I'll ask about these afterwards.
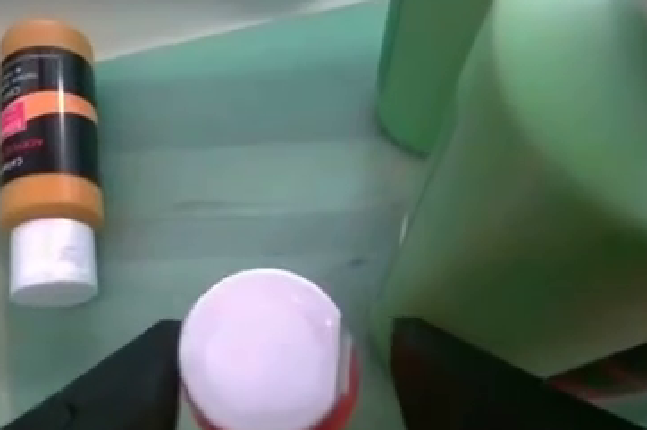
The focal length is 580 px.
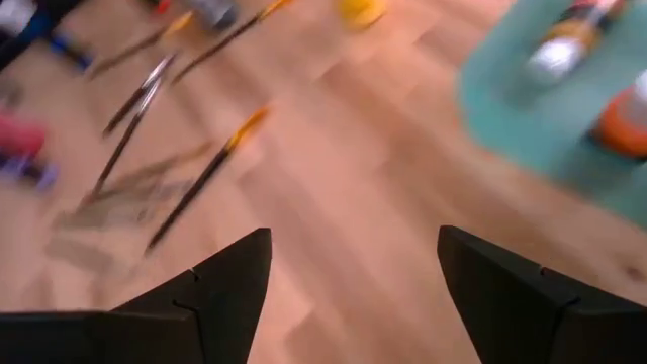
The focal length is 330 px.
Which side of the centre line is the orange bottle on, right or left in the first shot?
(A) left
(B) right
(A)
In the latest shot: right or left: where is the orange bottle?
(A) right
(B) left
(A)
